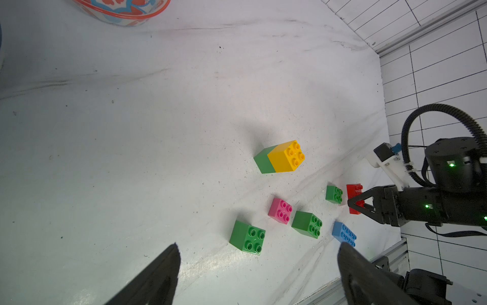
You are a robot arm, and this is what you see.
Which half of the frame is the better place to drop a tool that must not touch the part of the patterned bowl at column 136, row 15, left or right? right
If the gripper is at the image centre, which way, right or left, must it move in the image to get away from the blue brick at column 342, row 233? left
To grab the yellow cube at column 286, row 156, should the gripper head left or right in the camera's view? right
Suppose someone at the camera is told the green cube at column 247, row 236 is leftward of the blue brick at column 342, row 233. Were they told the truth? yes
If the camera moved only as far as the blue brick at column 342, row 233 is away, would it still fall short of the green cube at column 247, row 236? no
